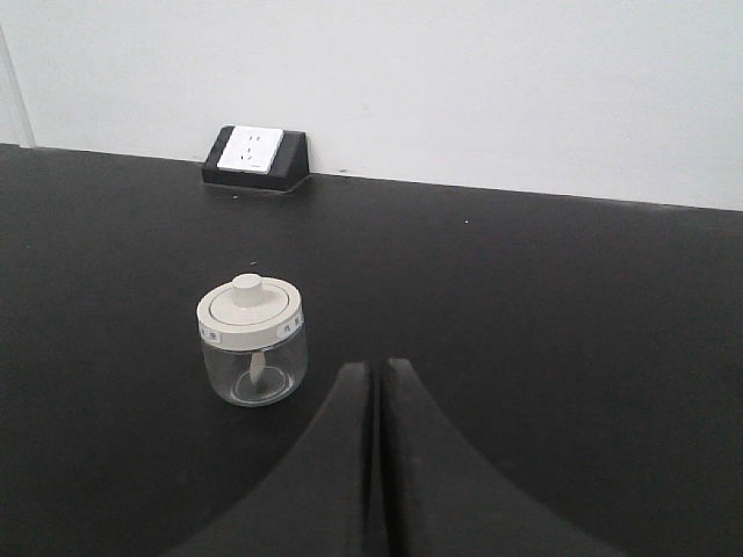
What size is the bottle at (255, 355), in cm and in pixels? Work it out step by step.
Real size ≈ 10.5 cm
Edges: (243, 274), (263, 405)
Apparent size = √((263 − 243)² + (405 − 274)²) = 133 px
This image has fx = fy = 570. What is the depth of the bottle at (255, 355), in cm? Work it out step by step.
Depth = focal length × real size / apparent size = 570 × 10.5 / 133 = 45.0 cm
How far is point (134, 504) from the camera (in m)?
0.39
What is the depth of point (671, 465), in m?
0.41
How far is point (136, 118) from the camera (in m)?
1.01
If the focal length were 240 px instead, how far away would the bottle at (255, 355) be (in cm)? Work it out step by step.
Depth = focal length × real size / apparent size = 240 × 10.5 / 133 = 18.9 cm
